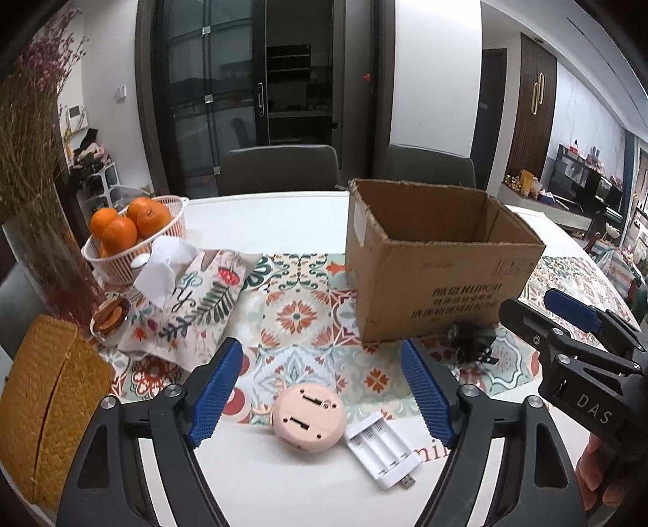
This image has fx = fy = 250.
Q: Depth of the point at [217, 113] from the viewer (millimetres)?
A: The range from the camera to the point at [217, 113] is 1201mm.
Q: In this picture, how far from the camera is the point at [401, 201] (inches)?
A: Along the camera's viewing axis, the point at [401, 201] is 12.7in out.
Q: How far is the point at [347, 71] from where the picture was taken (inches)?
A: The z-distance from the camera to the point at [347, 71] is 45.8in.
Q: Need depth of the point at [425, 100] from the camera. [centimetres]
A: From the viewpoint of this photo, the point at [425, 100] is 109.7cm away.
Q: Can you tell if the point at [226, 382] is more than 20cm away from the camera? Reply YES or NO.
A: NO
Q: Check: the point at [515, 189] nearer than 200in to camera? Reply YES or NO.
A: YES
